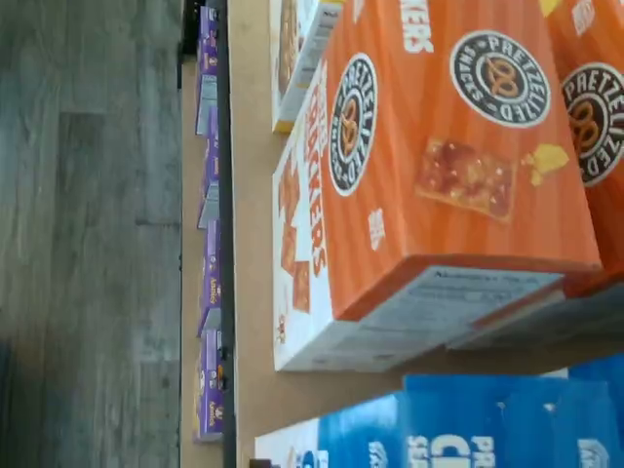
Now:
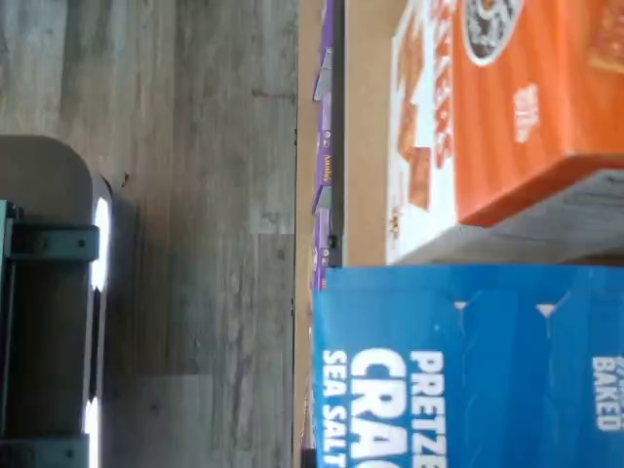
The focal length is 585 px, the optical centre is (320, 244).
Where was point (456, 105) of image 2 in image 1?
[327, 226]
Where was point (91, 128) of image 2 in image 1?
out of view
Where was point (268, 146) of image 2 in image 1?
[152, 273]
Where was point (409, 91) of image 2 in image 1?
[289, 216]
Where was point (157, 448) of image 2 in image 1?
out of view
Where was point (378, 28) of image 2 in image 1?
[260, 166]
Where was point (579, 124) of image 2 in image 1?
[411, 234]
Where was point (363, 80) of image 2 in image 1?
[249, 208]
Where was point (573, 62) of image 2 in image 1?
[404, 193]
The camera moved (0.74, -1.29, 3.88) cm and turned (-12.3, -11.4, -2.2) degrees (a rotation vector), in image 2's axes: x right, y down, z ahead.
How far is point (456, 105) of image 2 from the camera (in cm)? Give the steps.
Match in image 1: (327, 226)
Lens distortion: small
Corrected for the turn = (327, 226) rotated by (12.3, 11.4, 2.2) degrees = (451, 98)
Disparity in y = 98 - 105 = -7 px, too small to triangulate
Depth by eye: about 20.9 cm
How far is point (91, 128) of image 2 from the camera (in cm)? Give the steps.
Match in image 1: out of view, so can't triangulate
Depth by eye: about 106.2 cm
